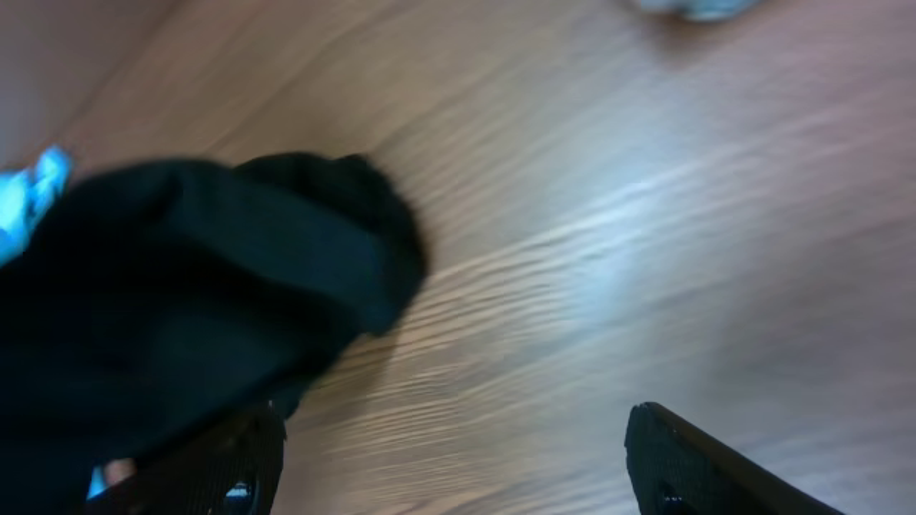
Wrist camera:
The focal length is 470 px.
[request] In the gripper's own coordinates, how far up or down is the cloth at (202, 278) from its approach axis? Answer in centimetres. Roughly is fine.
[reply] 7 centimetres down
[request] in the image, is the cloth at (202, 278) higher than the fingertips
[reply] yes
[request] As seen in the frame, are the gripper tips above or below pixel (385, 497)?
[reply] above
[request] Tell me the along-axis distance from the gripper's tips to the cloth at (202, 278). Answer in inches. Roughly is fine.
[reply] about 8 inches
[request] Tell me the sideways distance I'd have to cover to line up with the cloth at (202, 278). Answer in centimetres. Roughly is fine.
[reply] 17 centimetres left
